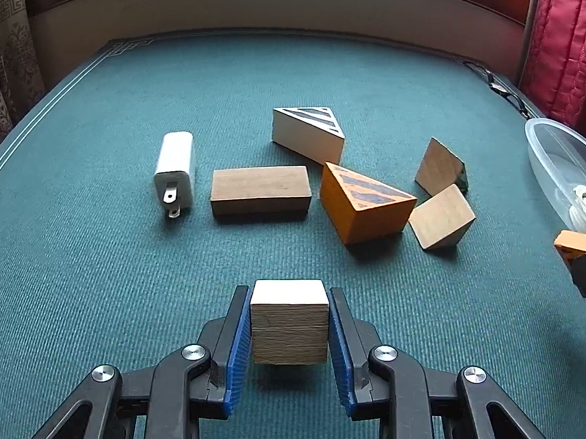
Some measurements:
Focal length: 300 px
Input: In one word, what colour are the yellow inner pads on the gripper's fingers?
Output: Blue
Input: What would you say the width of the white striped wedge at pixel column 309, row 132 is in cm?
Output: 3.8 centimetres
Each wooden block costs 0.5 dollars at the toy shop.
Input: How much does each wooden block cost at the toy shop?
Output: 0.5 dollars
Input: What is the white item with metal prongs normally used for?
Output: charging electronic devices
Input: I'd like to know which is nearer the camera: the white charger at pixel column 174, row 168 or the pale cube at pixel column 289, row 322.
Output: The pale cube
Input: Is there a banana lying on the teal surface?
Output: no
